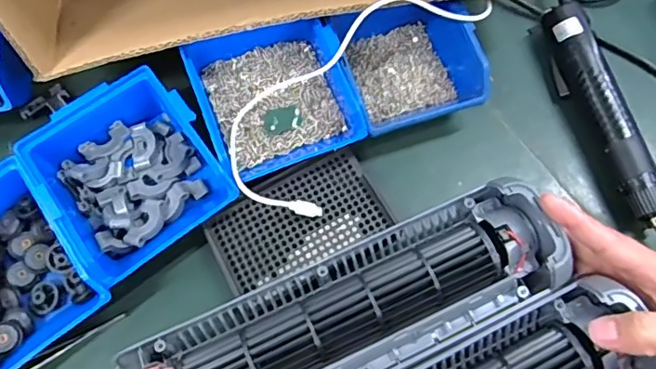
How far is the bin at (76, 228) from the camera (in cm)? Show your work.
Edge pixels: (45, 219), (194, 116)
Actual size ≈ 14.1 cm
Size in the image = √((194 - 45)² + (219 - 116)²) = 181 px
Focal length ≈ 550 px
Distance from the camera = focal length · actual size / size in the image = 550 · 14.1 / 181 = 42.8 cm
